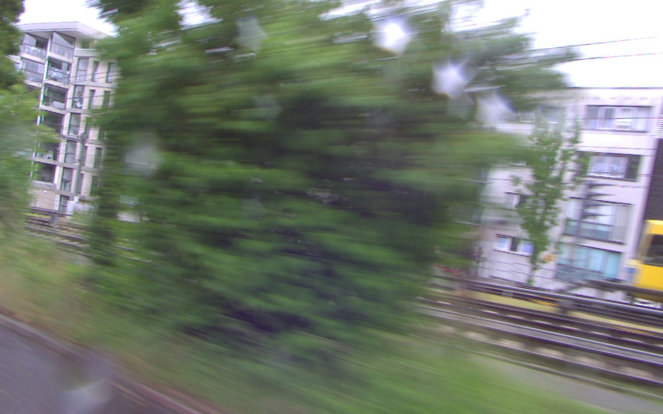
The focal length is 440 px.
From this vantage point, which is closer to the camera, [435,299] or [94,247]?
[435,299]

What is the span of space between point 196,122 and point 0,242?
5705 mm

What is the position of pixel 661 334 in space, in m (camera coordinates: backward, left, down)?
(-10.20, -8.03, 3.00)

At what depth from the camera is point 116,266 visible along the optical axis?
584 centimetres

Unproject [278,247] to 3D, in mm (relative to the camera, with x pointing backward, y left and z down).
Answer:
(-3728, 445, 335)

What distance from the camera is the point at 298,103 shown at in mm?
3099

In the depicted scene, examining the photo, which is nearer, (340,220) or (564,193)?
(340,220)

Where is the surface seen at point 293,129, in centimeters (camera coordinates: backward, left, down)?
(-385, 33, -64)

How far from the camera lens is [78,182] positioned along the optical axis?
44.4 m

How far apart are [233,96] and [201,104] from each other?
25 cm

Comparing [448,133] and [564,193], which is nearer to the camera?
[448,133]

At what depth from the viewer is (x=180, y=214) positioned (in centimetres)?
398

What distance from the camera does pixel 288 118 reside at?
3.30 meters

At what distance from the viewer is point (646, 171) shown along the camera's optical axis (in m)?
24.4

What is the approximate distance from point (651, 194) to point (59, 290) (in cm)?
2943

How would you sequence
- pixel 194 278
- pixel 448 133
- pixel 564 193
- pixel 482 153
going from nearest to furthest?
pixel 482 153 < pixel 448 133 < pixel 194 278 < pixel 564 193

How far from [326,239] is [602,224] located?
2727 centimetres

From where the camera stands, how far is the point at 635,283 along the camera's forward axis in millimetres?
15492

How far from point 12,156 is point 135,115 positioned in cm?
675

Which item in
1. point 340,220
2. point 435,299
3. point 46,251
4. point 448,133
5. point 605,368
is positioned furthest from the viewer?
point 46,251

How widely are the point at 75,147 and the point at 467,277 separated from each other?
54650 mm

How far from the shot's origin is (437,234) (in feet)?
12.7

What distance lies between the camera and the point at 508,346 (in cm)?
769
